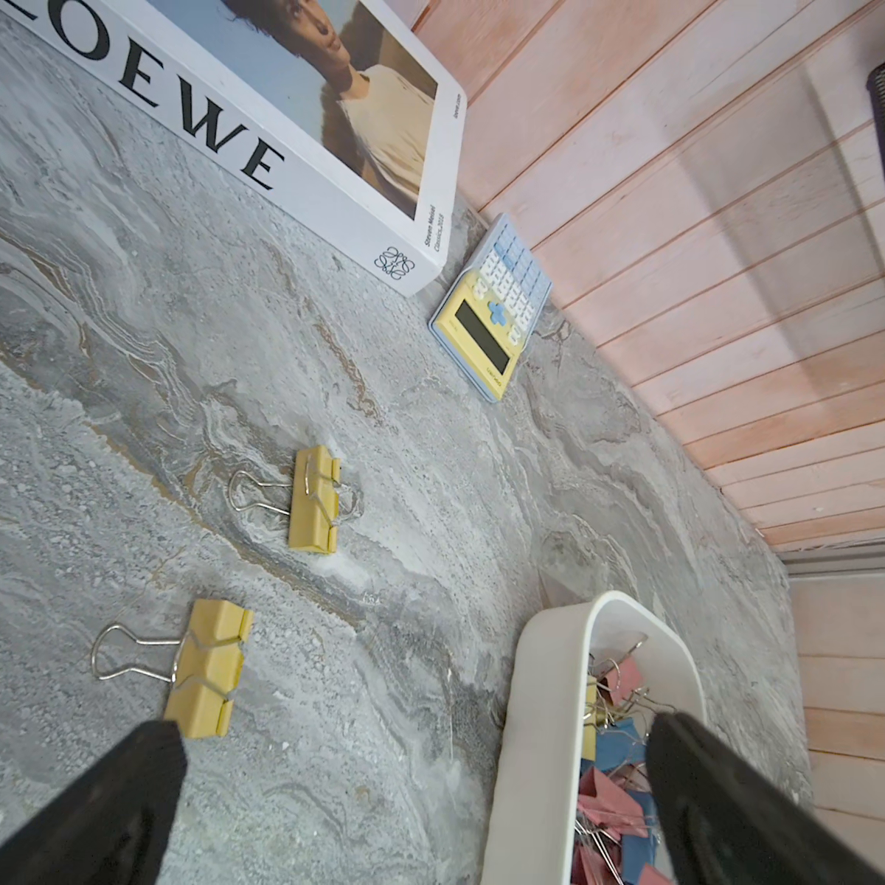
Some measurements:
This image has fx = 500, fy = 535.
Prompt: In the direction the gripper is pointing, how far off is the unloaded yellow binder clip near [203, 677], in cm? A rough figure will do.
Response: 8 centimeters

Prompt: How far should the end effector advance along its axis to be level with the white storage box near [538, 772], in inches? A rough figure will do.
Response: 4 inches

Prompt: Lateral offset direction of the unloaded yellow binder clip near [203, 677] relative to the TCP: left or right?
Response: Left

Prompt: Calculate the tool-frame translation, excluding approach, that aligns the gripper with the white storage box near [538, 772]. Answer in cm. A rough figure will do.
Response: 7 centimeters to the right, 19 centimeters down

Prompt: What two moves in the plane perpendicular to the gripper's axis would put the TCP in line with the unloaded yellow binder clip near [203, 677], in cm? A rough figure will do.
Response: 8 centimeters to the left, 8 centimeters down

